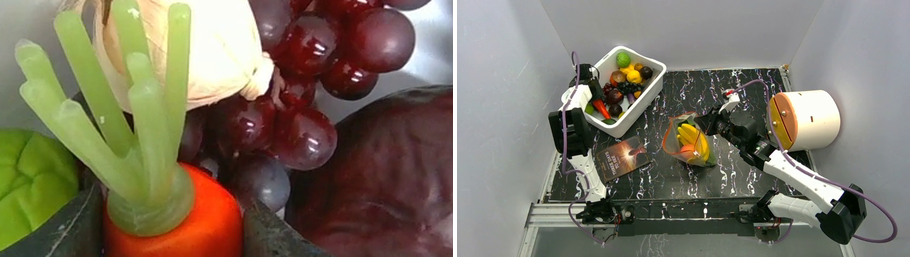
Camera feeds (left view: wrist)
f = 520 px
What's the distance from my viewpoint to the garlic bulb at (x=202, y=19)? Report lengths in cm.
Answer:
13.1 cm
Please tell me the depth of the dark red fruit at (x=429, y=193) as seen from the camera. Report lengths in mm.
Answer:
156 mm
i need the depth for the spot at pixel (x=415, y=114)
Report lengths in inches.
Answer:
6.3 in
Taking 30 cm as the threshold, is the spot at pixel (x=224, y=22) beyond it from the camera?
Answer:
no
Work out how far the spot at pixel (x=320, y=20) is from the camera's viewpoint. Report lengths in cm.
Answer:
16.3 cm
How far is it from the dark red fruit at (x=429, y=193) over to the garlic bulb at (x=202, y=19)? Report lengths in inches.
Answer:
3.3 in
